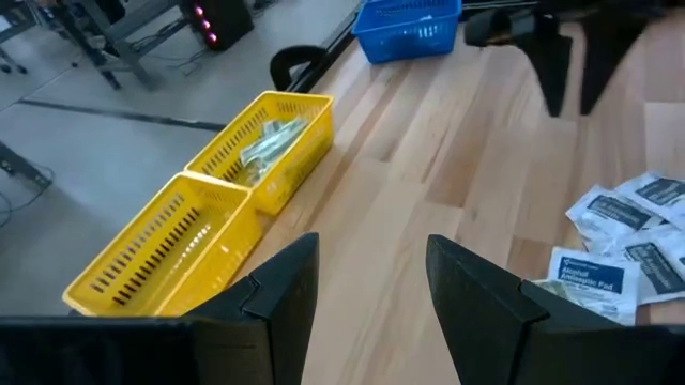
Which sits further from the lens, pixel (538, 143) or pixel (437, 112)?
Pixel (437, 112)

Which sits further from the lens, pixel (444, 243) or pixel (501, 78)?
Pixel (501, 78)

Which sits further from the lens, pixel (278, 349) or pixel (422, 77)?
Pixel (422, 77)

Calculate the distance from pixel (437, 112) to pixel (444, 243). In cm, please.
Roughly 35.8 cm

